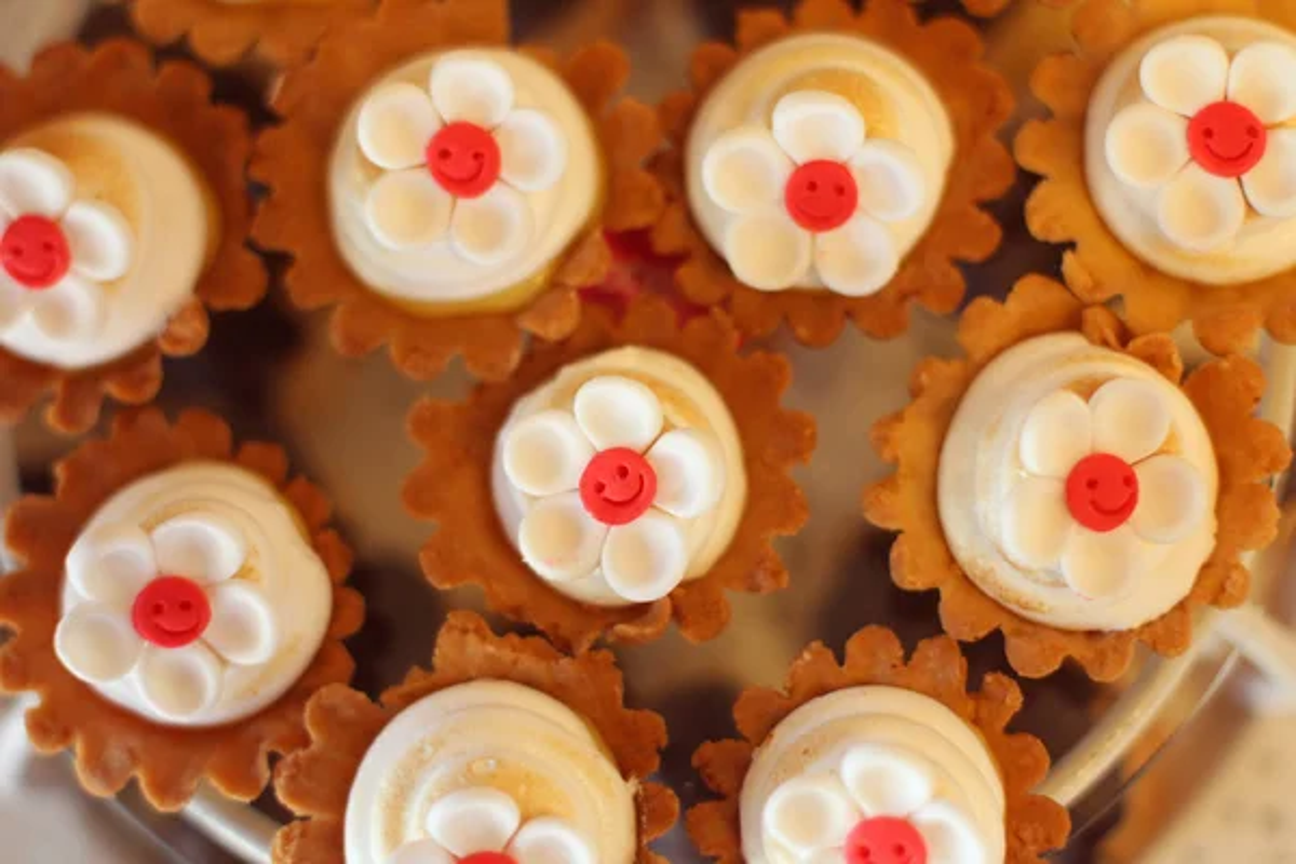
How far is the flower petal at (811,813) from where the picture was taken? Approx. 27.4 cm.
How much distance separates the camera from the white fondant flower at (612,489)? Approx. 28.3 cm.
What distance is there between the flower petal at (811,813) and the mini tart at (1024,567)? Approx. 5.3 cm.
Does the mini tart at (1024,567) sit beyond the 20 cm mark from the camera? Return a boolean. True
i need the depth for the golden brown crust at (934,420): Approx. 30.7 cm.
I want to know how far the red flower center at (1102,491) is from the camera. Approx. 28.2 cm.
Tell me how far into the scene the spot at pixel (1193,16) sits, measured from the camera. Approx. 30.9 cm.
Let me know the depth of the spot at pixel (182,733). Approx. 30.4 cm.
